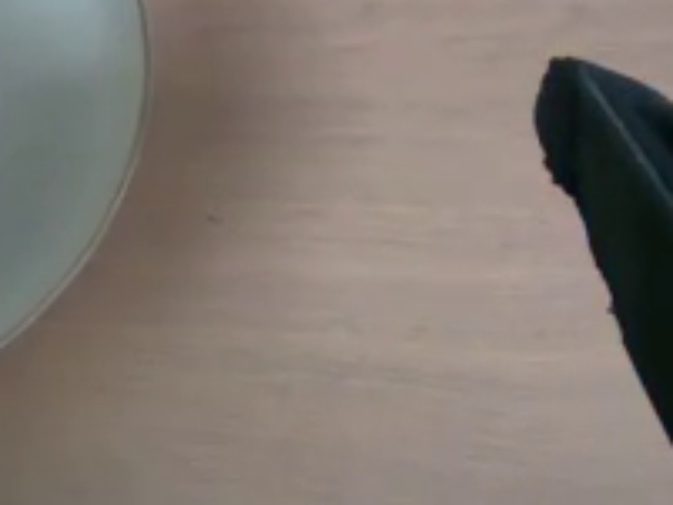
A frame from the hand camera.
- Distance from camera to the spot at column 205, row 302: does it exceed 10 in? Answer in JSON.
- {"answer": false}
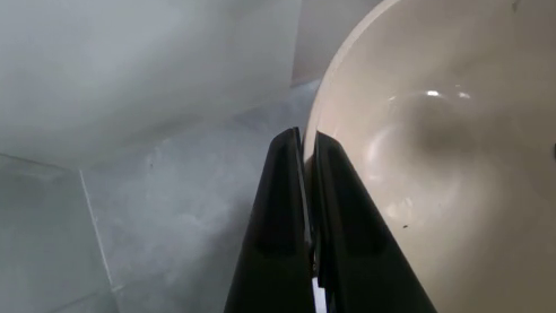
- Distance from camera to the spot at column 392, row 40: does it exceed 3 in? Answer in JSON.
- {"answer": true}
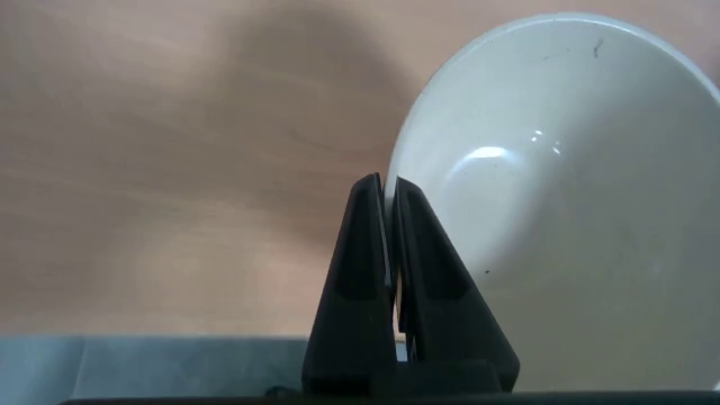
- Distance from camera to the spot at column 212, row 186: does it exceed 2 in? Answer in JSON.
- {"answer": true}
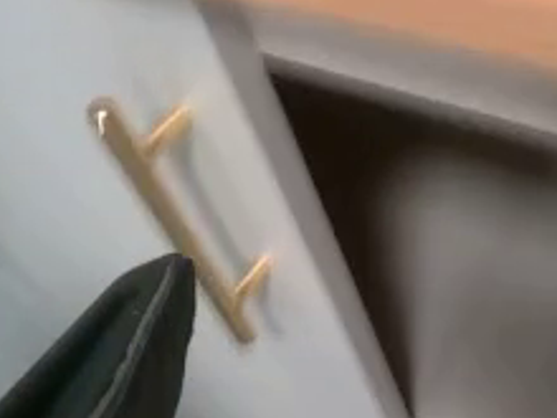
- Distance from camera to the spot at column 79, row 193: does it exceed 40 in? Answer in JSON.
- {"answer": false}
